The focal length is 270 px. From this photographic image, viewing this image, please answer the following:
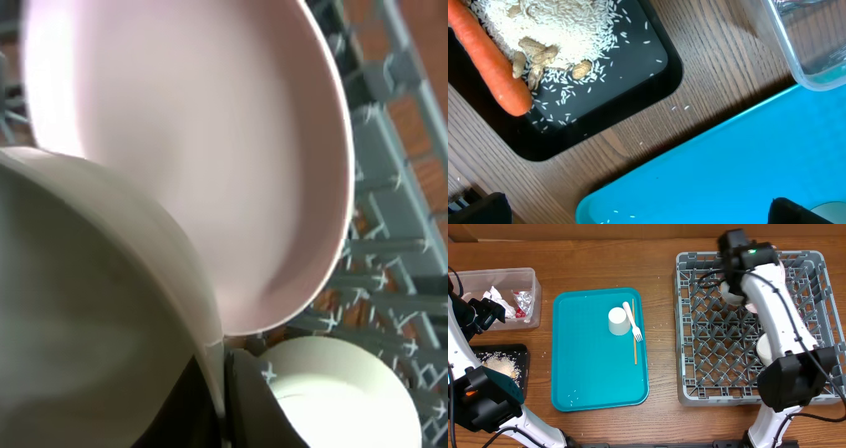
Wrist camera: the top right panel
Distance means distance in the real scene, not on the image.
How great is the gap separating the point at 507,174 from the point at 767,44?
1.086 ft

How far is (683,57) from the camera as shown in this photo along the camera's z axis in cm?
27.0

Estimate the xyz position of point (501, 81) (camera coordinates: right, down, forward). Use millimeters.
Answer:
(-136, -28, 248)

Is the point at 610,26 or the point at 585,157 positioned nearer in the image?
the point at 610,26

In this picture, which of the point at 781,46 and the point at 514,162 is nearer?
the point at 781,46

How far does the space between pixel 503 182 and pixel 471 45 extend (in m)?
0.181

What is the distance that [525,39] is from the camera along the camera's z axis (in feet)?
0.810

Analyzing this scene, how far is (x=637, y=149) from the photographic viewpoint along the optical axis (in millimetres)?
318

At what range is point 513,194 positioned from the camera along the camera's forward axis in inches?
13.67

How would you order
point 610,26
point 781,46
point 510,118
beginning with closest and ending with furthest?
point 781,46, point 610,26, point 510,118

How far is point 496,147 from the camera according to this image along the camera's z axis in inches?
12.40

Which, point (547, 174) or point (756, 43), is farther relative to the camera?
point (547, 174)

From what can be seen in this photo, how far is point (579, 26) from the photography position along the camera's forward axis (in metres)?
0.246

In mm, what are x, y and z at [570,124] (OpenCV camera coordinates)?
(-84, 14, 298)

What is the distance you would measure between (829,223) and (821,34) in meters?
0.241

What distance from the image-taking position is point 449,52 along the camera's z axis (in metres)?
0.247

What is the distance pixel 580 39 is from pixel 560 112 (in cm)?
8.5

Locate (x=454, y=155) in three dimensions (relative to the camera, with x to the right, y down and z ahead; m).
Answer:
(-0.232, 0.052, 0.319)

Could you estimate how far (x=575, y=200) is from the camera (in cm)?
35.3

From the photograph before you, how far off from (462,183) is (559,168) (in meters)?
0.130

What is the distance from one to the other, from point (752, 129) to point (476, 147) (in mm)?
321

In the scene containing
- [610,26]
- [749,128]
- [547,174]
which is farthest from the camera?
[547,174]

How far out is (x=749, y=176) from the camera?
13.15 inches
